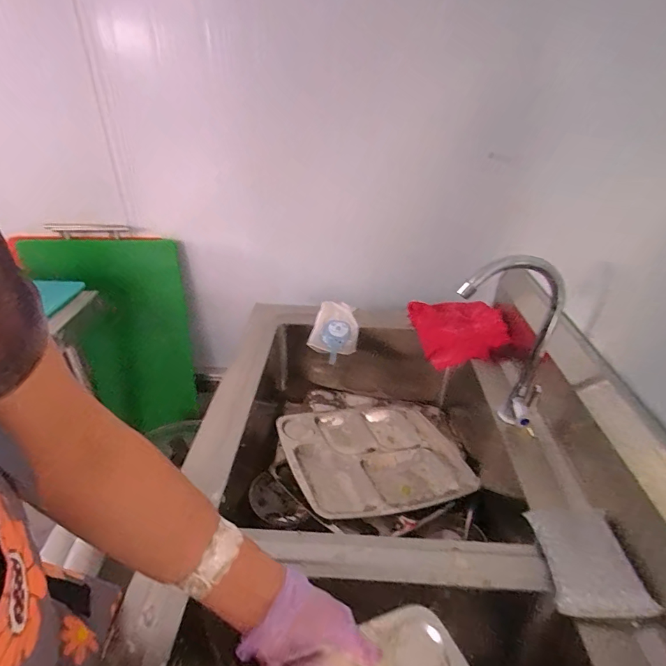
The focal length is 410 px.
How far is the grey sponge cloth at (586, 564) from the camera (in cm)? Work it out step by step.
Endpoints: (524, 514), (663, 612)
Actual size ≈ 19.5 cm
Size in pixels = sqrt((663 - 524)^2 + (612 - 514)^2) = 170 px
Distance = focal length * actual size / size in pixels = 410 * 19.5 / 170 = 47.0 cm
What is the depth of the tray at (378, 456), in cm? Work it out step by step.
Endpoints: (290, 470), (462, 456)
Actual size ≈ 32.2 cm
Size in pixels = sqrt((462 - 290)^2 + (470 - 456)^2) = 173 px
Distance = focal length * actual size / size in pixels = 410 * 32.2 / 173 = 76.3 cm
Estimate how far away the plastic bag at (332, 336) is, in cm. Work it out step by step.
Endpoints: (332, 301), (332, 364)
Actual size ≈ 14.0 cm
Size in pixels = 364 - 301 = 63 px
Distance = focal length * actual size / size in pixels = 410 * 14.0 / 63 = 91.1 cm
